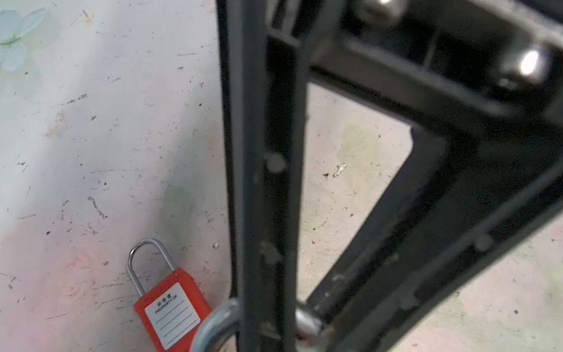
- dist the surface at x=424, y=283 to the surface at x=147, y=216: 0.256m
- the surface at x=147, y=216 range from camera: 0.288m
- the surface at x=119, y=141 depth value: 0.332m
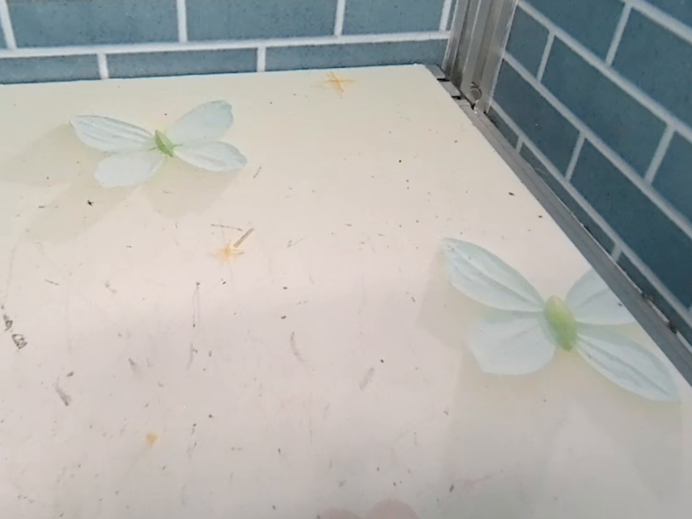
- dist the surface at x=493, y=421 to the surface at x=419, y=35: 0.343m
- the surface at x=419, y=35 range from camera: 0.498m
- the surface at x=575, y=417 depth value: 0.253m
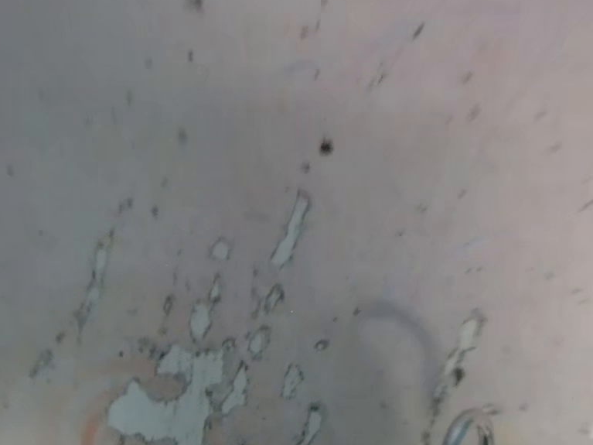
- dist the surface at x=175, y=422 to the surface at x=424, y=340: 0.059m
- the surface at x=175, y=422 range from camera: 0.126m
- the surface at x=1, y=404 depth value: 0.134m
